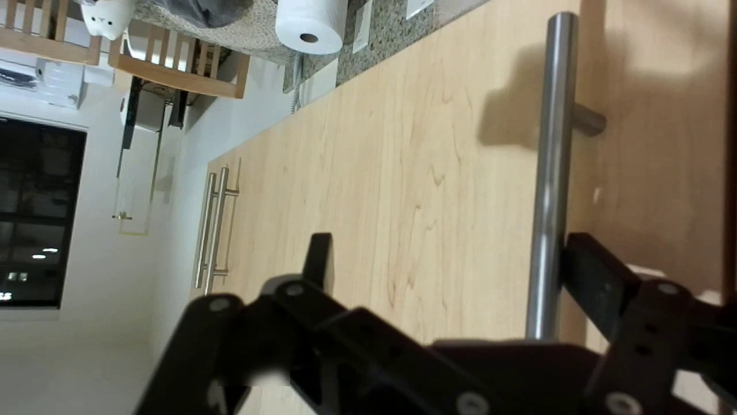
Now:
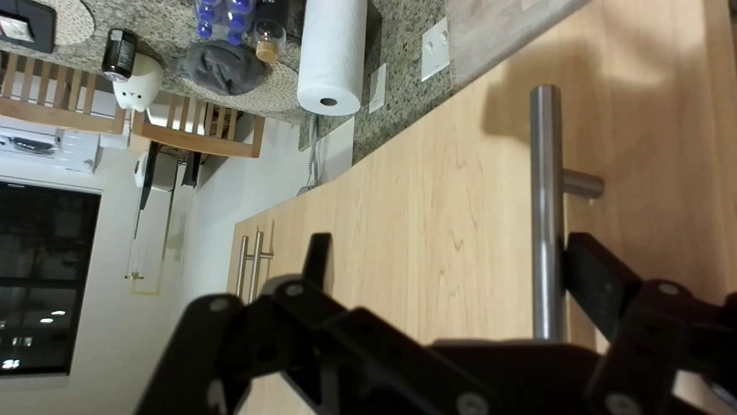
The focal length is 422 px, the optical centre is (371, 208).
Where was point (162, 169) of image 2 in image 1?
[147, 107]
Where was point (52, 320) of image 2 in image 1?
[44, 257]
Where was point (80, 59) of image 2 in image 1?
out of view
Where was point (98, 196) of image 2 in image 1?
[83, 133]
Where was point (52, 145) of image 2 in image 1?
[32, 77]
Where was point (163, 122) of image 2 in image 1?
[142, 55]
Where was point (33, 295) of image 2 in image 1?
[21, 231]
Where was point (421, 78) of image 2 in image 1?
[406, 16]
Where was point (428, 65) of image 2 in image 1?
[413, 3]
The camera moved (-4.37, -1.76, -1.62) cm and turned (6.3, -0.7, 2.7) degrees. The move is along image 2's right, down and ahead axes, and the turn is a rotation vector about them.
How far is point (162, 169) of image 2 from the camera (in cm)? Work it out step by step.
Same point in image 1: (147, 107)
Lens distortion: small
Without the rotation = (147, 107) rotated by (-6.3, 0.7, -2.7) degrees = (154, 166)
Disparity in x = 154 − 162 = -8 px, too small to triangulate
Depth by eye ≈ 344.4 cm
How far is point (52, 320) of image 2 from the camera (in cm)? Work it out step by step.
Same point in image 1: (44, 257)
Lens distortion: small
Without the rotation = (44, 257) rotated by (-6.3, 0.7, -2.7) degrees = (49, 320)
Disparity in x = 49 − 52 = -3 px, too small to triangulate
Depth by eye ≈ 396.5 cm
